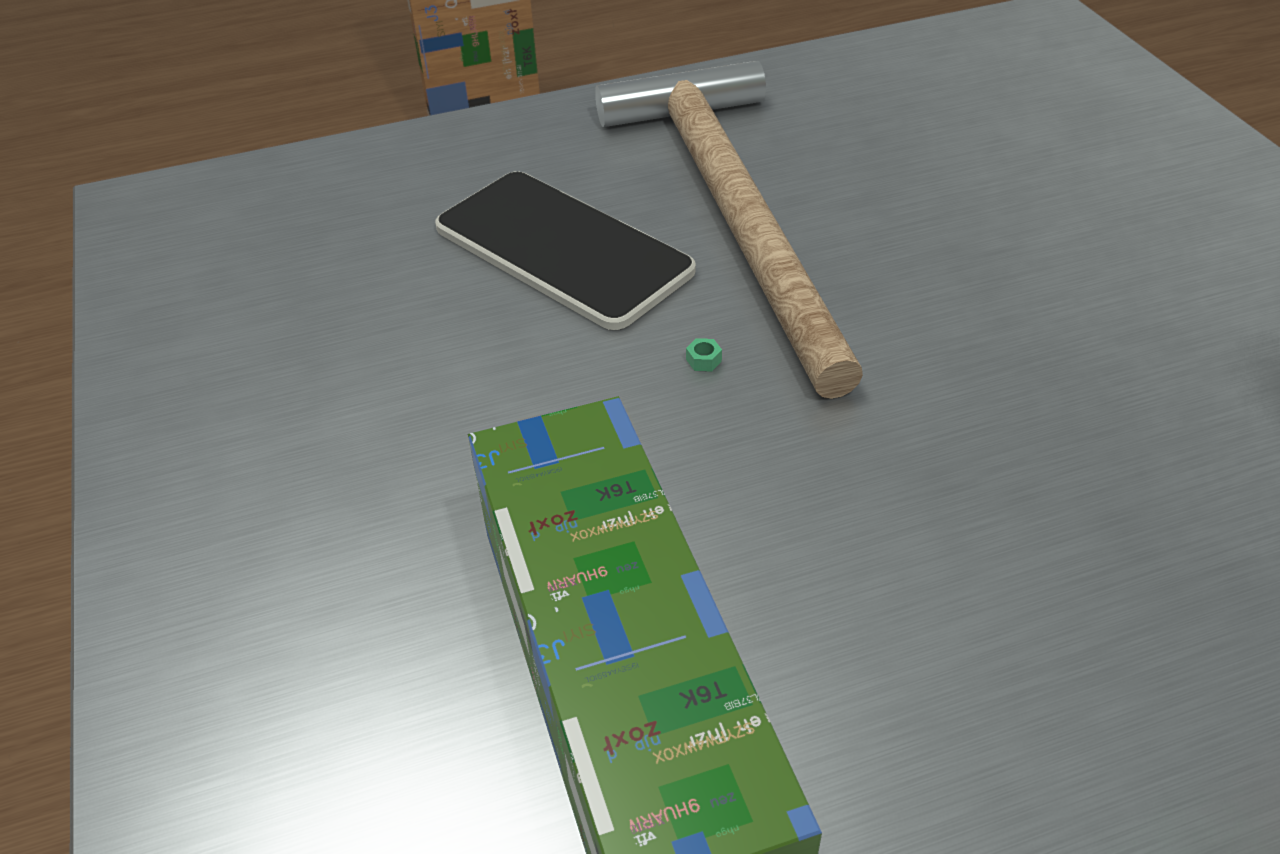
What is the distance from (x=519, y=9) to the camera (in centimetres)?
205.8

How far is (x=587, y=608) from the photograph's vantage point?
41.2 cm

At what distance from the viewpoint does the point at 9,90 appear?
2.528 metres

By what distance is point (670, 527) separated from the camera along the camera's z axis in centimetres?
43.7

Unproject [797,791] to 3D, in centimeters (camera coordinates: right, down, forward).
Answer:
(4.9, 11.4, 36.1)

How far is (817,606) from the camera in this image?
1.616 ft

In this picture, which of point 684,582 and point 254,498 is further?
point 254,498

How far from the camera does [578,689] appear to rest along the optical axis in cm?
38.9

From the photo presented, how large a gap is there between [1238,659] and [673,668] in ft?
0.798

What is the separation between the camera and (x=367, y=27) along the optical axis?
8.819ft

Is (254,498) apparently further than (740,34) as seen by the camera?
No

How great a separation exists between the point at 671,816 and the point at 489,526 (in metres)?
0.170

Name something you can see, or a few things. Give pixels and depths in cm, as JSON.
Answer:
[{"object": "phone", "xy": [567, 249], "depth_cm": 66.0}, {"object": "hammer", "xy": [741, 204], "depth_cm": 65.8}]

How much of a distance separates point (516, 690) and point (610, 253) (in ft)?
0.919

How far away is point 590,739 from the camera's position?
1.234 feet

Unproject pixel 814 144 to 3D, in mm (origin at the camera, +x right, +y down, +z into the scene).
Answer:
(112, -182, 744)

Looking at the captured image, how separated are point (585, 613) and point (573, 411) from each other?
10.2cm

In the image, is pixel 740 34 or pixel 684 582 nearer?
pixel 684 582
